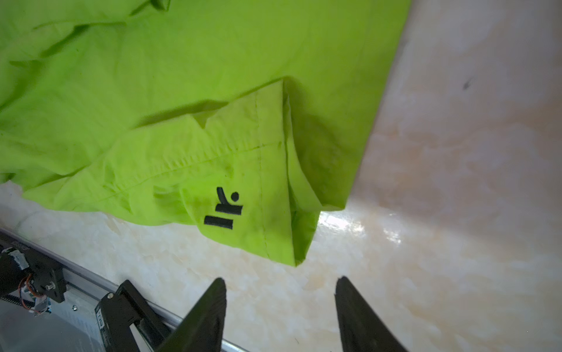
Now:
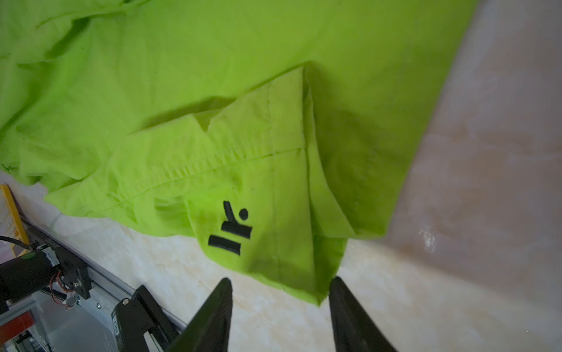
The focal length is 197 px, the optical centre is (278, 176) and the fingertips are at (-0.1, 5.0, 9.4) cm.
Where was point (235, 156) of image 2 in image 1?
[228, 149]
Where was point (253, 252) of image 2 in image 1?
[244, 225]
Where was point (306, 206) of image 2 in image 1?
[285, 186]
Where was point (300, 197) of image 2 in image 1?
[281, 179]
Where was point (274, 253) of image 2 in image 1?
[260, 225]
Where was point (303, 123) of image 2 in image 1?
[283, 122]
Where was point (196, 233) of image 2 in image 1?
[192, 215]
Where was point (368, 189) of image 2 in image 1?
[332, 175]
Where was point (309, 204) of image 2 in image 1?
[287, 185]
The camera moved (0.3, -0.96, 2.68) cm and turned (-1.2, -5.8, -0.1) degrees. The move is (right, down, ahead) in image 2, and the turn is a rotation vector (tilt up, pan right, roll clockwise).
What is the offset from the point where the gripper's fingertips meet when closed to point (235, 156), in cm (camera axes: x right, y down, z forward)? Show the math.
Same point in image 1: (228, 149)
Lens distortion: small
Without the rotation = (228, 149) rotated by (1.2, 5.8, 0.1) degrees = (249, 145)
Shift in x = 249 − 235 = 14 px
Pixels from centre = 249 − 278 = -29 px
Depth = (focal length × move right − pixels from centre × move ahead) / shift = (197 × 0.3 − (-29) × 2.68) / 14 = (59.1 − (-77.72)) / 14 = 136.82 / 14 = 9.8 cm
Right of the camera = (x − centre x) × depth / focal length = (235 − 278) × 9.8 / 197 = -2.1 cm
Down from the camera = (y − centre y) × depth / focal length = (156 − 176) × 9.8 / 197 = -1.0 cm
From the fingertips = (right, down, depth) − fingertips = (-2.1, -1.0, 9.8) − (-0.1, 5.0, 9.4) = (-2.0, -6.0, 0.4) cm
Between the fingers? no
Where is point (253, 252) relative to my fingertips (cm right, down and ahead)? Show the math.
Same point in image 1: (244, 225)
Lens distortion: small
Without the rotation = (244, 225) rotated by (1.2, 5.8, 0.1) degrees = (264, 220)
Shift in y = 220 − 252 = -32 px
Pixels from centre = 220 − 176 = 44 px
Depth = (focal length × move down − pixels from centre × move ahead) / shift = (197 × (-0.96) − 44 × 2.68) / (-32) = (-189.12 − 117.92) / (-32) = -307.04 / (-32) = 9.6 cm
Right of the camera ≈ -1.2 cm
Down from the camera ≈ 3.5 cm
From the fingertips = (right, down, depth) − fingertips = (-1.2, 3.5, 9.6) − (-0.1, 5.0, 9.4) = (-1.1, -1.5, 0.2) cm
Between the fingers? maybe
